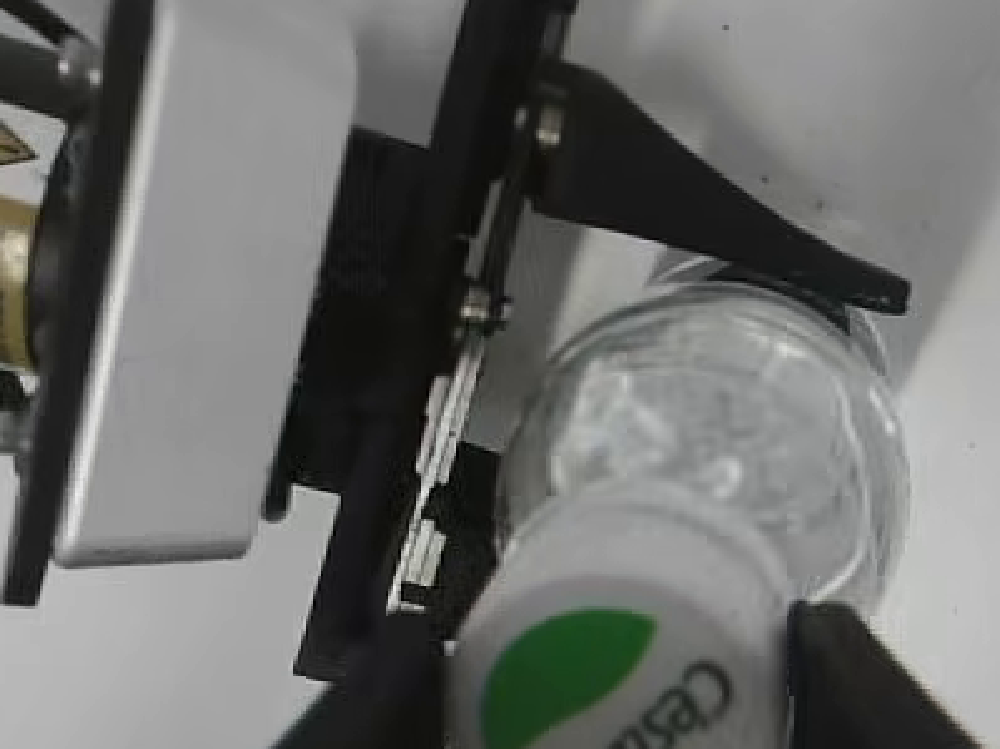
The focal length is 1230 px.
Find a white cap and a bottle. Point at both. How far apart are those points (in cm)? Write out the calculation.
White cap: pixel (617, 695), depth ≈ 10.7 cm
Bottle: pixel (662, 614), depth ≈ 10.6 cm
Difference in the image plane ≈ 0.8 cm
Depth difference = 10.7 - 10.6 = 0.1 cm
Total distance = √(difference in the image plane² + depth difference²) = √(0.8² + 0.1²) = 0.8 cm
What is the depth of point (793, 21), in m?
0.254
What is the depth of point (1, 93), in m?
0.191
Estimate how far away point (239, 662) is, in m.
0.321
